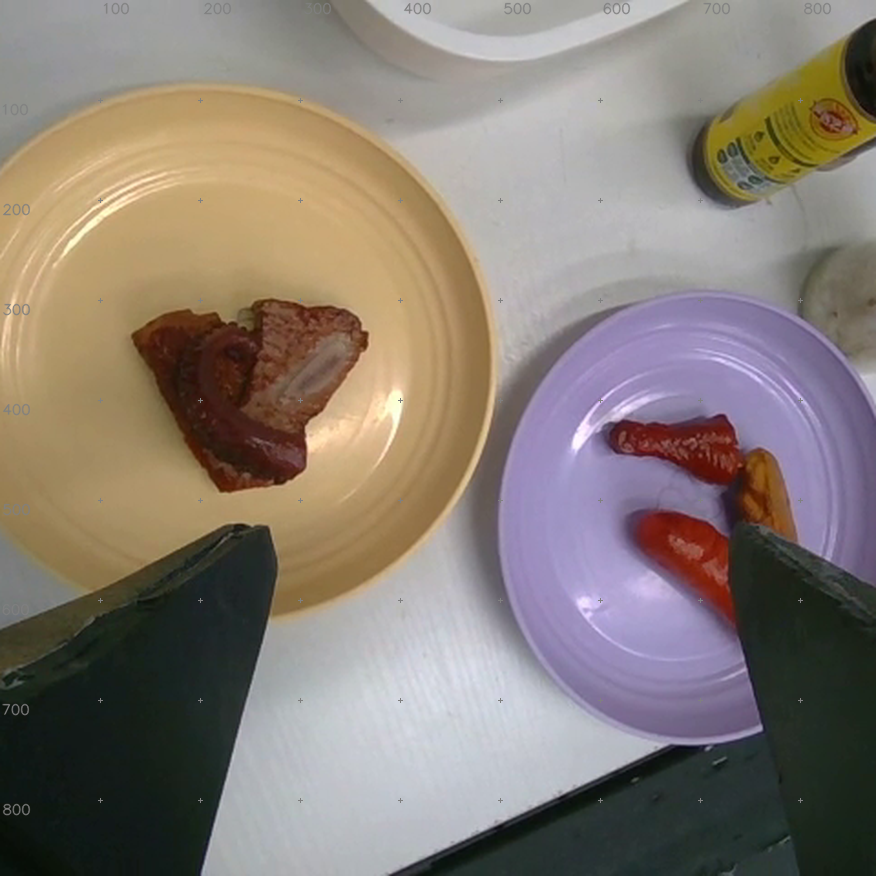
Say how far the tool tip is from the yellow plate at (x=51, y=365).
about 8.8 inches
